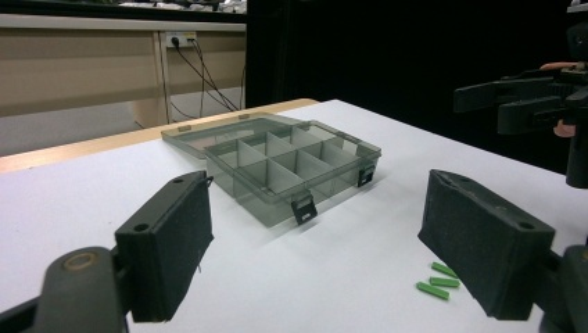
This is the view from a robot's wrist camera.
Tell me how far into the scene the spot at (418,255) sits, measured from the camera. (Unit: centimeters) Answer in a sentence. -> The estimated depth of the spot at (418,255) from the camera is 29.6 cm.
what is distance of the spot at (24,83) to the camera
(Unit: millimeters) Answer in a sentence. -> The distance between the lens and the spot at (24,83) is 908 mm.
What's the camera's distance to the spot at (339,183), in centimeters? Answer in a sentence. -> The distance from the camera to the spot at (339,183) is 36.5 cm.
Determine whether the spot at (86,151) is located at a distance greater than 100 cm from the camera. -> No.
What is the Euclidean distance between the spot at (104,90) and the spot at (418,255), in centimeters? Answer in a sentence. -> The distance from the spot at (104,90) to the spot at (418,255) is 116.6 cm.
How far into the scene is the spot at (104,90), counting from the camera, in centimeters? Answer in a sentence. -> The camera sees the spot at (104,90) at a depth of 106.6 cm.
